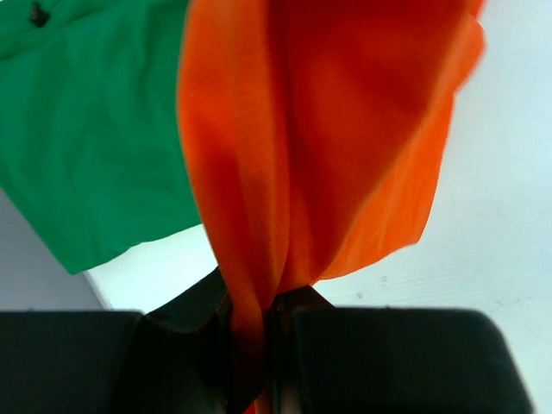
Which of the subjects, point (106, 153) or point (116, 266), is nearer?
point (106, 153)

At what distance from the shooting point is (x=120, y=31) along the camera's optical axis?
0.787 feet

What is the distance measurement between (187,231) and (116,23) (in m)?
0.183

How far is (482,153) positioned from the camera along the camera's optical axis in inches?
10.38

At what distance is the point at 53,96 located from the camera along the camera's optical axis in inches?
10.71

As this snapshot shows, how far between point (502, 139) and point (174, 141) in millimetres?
256

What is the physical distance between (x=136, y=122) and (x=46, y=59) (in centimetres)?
8.3

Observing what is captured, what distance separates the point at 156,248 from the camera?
0.348 m

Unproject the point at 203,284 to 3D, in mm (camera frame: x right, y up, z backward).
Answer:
(-20, -20, -97)

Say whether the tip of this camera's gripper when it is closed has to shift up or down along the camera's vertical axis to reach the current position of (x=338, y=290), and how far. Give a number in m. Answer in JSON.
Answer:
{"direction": "down", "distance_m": 0.060}

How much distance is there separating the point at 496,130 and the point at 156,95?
0.859ft

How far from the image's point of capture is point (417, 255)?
0.305 metres

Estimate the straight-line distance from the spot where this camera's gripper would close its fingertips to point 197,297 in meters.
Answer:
0.065

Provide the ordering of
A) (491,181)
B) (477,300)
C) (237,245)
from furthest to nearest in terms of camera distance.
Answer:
(477,300)
(491,181)
(237,245)

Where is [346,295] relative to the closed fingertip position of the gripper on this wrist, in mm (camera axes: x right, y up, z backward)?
(78, -65, -184)

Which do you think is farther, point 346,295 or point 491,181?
point 346,295

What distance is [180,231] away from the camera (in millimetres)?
334

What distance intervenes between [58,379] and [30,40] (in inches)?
12.98

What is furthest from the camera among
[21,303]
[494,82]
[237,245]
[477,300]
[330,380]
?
[21,303]

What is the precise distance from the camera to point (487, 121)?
0.254 m

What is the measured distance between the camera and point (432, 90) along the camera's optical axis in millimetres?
192

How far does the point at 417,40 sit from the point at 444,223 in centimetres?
16.1

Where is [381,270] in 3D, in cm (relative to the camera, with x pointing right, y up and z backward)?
(10.3, -5.4, -31.7)

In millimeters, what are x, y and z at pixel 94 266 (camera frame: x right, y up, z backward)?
(-181, -54, -339)

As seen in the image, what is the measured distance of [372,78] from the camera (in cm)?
18.7

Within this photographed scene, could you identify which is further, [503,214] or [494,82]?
[503,214]

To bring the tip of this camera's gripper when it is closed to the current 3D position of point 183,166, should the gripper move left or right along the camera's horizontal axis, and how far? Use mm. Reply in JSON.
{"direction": "left", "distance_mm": 68}
